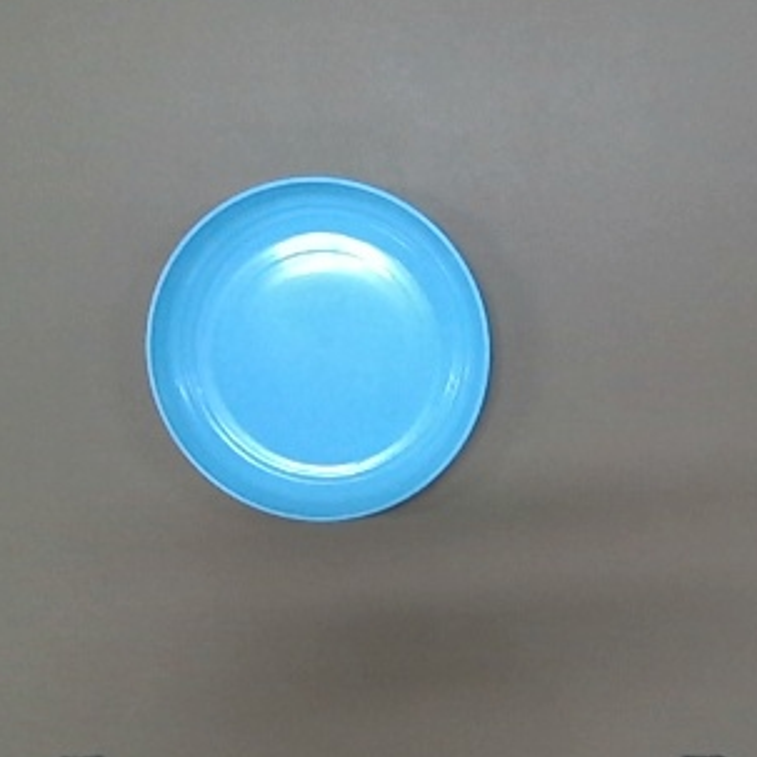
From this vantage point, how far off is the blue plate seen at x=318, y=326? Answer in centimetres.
57.2 cm
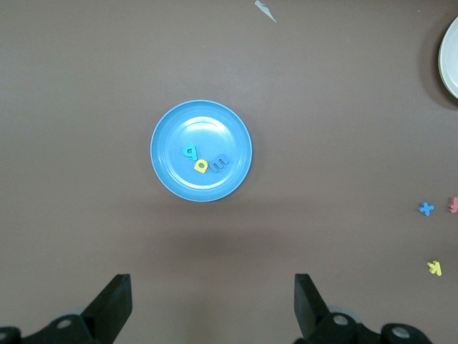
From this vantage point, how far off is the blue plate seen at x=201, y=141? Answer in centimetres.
55.5 cm
